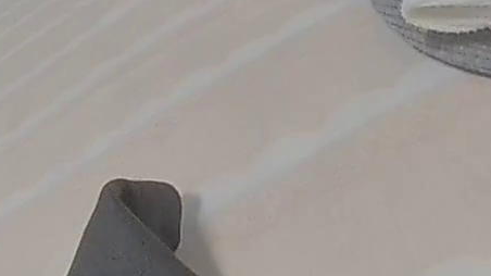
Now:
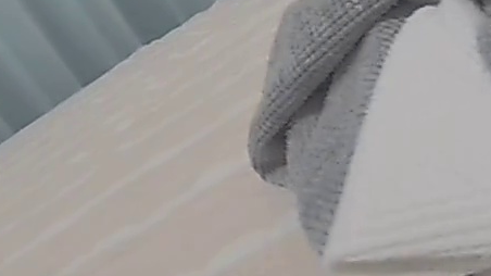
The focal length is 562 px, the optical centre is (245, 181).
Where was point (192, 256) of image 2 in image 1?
[264, 24]
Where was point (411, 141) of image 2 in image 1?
out of view
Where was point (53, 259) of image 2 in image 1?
[121, 37]
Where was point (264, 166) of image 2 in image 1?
out of view
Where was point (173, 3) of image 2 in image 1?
out of view
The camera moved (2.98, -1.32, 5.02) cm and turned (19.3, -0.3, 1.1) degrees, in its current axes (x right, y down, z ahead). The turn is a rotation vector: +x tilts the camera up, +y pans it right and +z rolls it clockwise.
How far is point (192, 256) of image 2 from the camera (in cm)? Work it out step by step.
Match in image 1: (264, 24)
Lens distortion: small
Without the rotation = (264, 24) rotated by (-19.3, 0.3, -1.1) degrees = (265, 217)
Shift in x = 265 - 192 = 73 px
Pixels from centre = 265 - 245 = 20 px
Depth = (focal length * move right - pixels from centre * move ahead) / shift = (562 * 2.98 - 20 * 5.02) / 73 = (1674.76 - 100.4) / 73 = 1574.36 / 73 = 21.6 cm
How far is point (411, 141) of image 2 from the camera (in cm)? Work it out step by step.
Match in image 1: out of view, so can't triangulate
Estimated depth: about 11.4 cm
